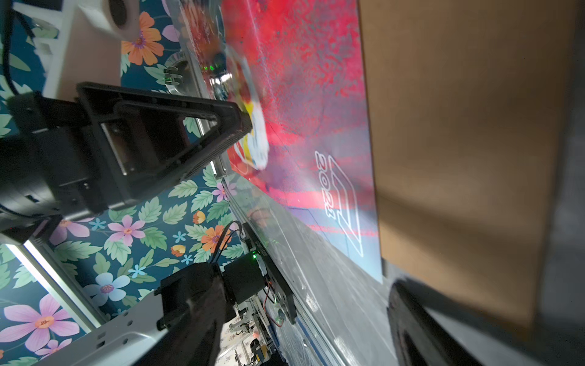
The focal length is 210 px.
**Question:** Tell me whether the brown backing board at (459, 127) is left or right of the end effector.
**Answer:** right

